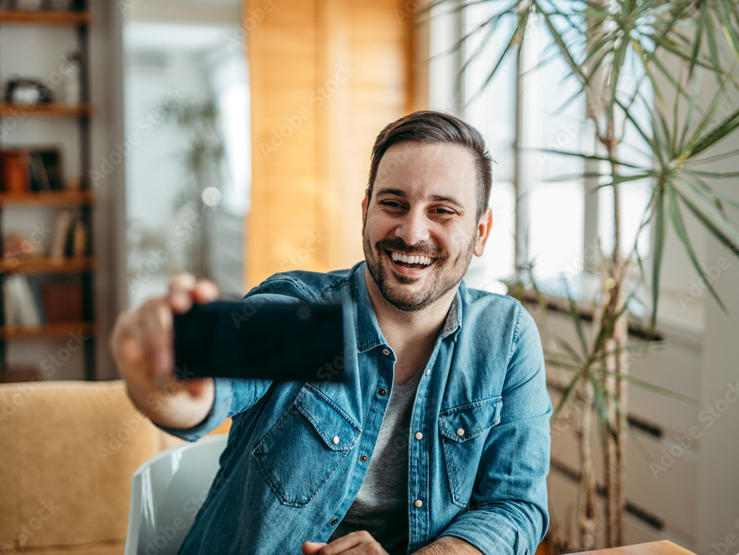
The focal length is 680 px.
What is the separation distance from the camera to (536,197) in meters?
3.30

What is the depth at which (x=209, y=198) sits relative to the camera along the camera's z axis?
13.6 feet

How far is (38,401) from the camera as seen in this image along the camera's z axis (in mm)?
1687

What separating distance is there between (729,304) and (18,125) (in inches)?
152

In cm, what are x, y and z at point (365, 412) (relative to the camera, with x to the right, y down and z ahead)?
(-1, 24, 120)

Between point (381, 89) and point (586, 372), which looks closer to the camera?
point (586, 372)

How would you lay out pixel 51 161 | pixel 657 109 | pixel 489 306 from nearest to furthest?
1. pixel 489 306
2. pixel 657 109
3. pixel 51 161

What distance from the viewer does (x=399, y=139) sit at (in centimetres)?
121

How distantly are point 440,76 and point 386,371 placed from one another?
10.5 ft

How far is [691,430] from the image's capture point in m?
2.03

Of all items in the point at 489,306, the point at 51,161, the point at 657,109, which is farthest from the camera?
the point at 51,161

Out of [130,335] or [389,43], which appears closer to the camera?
[130,335]

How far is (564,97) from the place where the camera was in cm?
307

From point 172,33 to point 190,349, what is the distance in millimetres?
3779

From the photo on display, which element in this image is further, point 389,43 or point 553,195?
point 389,43

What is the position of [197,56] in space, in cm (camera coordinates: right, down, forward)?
(-103, -132, 405)

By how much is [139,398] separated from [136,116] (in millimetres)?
3609

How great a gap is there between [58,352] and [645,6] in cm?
389

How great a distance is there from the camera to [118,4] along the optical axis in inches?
155

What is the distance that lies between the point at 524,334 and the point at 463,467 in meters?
0.28

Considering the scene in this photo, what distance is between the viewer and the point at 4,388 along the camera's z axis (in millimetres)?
1704

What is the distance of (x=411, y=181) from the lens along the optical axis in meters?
1.17

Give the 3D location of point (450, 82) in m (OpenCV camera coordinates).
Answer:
(0.49, -1.17, 4.11)
